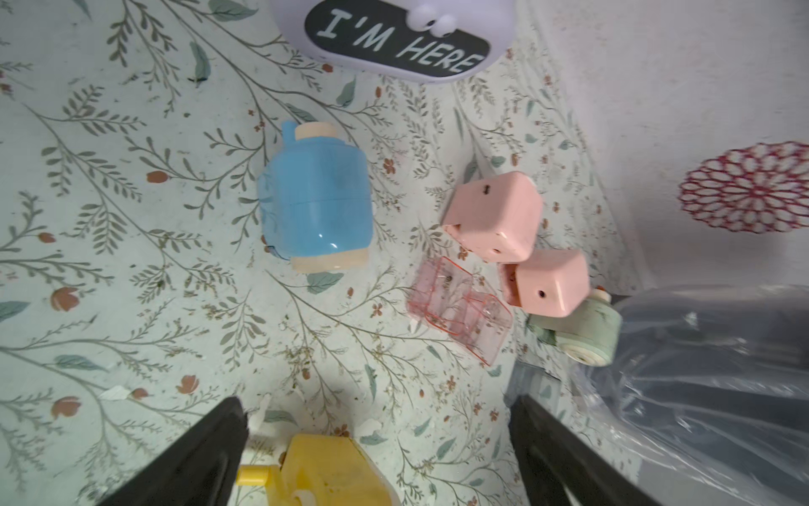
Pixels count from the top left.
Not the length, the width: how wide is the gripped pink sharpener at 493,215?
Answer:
8.7 centimetres
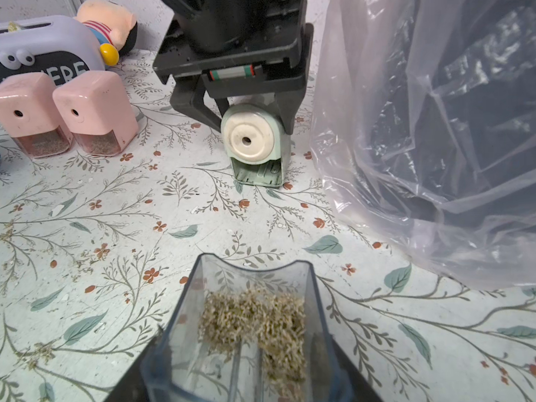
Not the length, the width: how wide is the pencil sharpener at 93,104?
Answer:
7.8 centimetres
